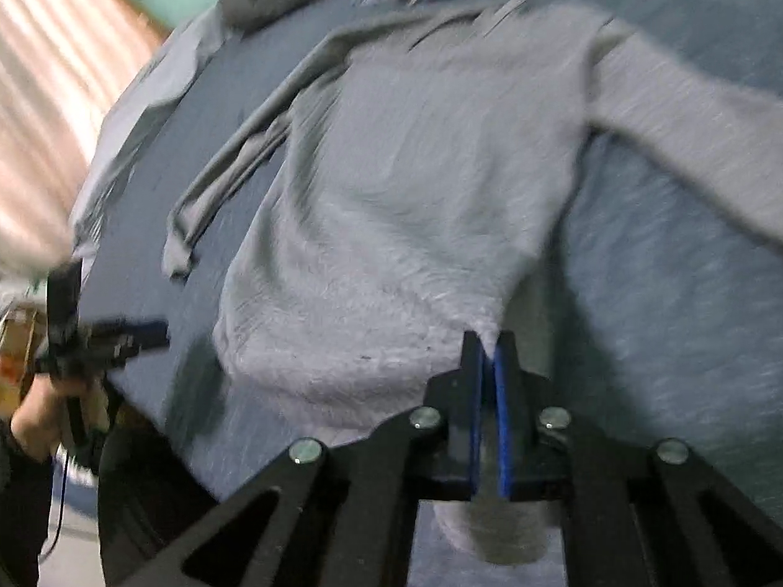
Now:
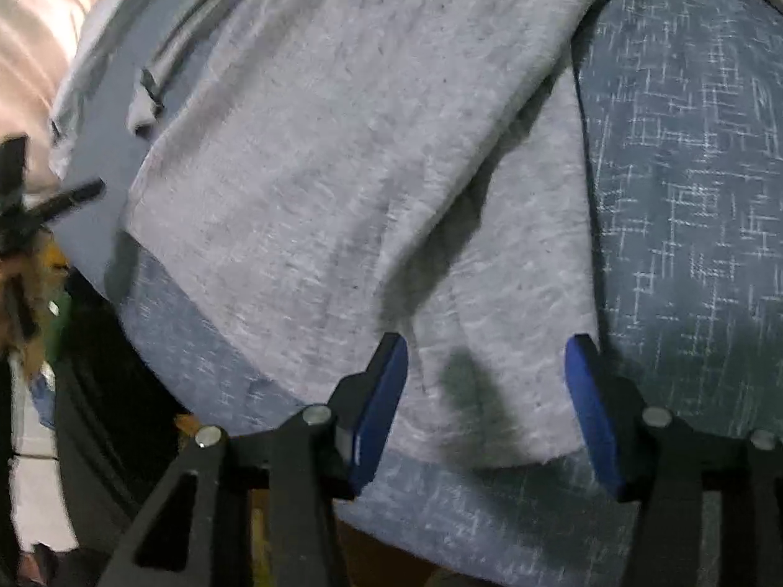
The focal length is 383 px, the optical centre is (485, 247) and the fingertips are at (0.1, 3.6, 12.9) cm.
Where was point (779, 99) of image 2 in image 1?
[695, 286]
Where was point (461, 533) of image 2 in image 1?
out of view
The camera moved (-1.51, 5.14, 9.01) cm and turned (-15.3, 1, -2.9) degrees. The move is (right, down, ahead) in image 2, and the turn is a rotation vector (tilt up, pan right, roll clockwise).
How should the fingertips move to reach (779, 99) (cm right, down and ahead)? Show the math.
Same point in image 1: (695, 286)
Lens distortion: too large to triangulate
Depth by eye: about 14.4 cm
Right of the camera: about 15.4 cm
Down from the camera: about -7.7 cm
From the fingertips = (right, down, depth) - fingertips = (15.4, -7.7, 14.4) - (0.1, 3.6, 12.9) = (15.3, -11.3, 1.5) cm
Between the fingers? no
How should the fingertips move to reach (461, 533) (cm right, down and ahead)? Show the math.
Same point in image 1: out of view, so can't triangulate
Depth by eye: about 13.9 cm
Right of the camera: about -1.1 cm
Down from the camera: about 13.1 cm
From the fingertips = (right, down, depth) - fingertips = (-1.1, 13.1, 13.9) - (0.1, 3.6, 12.9) = (-1.2, 9.5, 1.0) cm
Between the fingers? no
